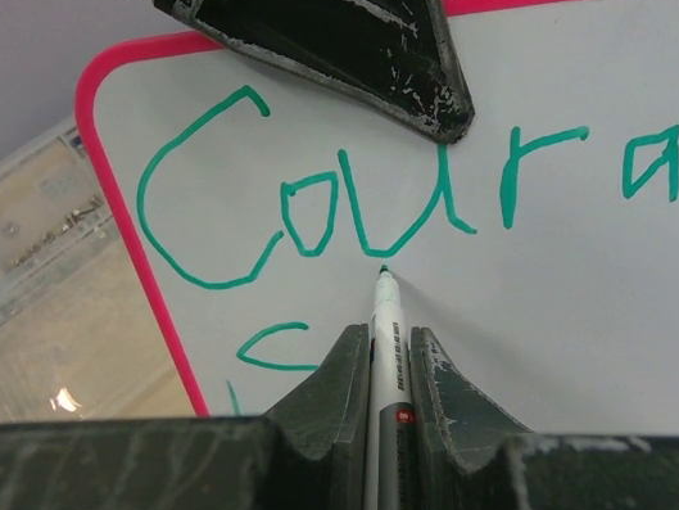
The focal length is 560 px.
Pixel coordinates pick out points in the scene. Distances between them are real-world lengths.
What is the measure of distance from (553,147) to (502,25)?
39 millimetres

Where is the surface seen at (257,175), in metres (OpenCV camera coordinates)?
(-0.025, -0.025, 0.179)

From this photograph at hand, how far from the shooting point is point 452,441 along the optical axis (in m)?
0.072

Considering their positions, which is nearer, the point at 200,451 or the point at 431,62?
the point at 200,451

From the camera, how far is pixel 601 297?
180mm

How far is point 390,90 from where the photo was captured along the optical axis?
6.03 inches

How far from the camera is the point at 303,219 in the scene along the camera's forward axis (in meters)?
0.184

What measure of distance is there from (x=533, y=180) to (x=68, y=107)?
2.048 feet

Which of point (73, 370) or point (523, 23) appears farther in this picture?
point (73, 370)

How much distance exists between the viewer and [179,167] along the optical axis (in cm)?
18.2

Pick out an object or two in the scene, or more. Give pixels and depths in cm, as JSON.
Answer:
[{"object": "white marker", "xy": [385, 316], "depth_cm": 14.2}]

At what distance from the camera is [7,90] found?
0.607m

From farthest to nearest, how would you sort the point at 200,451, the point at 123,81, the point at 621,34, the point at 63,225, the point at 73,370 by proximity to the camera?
the point at 63,225 > the point at 73,370 > the point at 123,81 > the point at 621,34 > the point at 200,451

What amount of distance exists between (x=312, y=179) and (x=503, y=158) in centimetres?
5.9

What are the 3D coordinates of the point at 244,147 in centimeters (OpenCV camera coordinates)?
(-2.9, -3.3, 17.5)

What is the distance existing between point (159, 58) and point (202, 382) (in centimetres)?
12.2

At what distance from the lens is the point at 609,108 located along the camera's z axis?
0.500 feet

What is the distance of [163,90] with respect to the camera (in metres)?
0.171
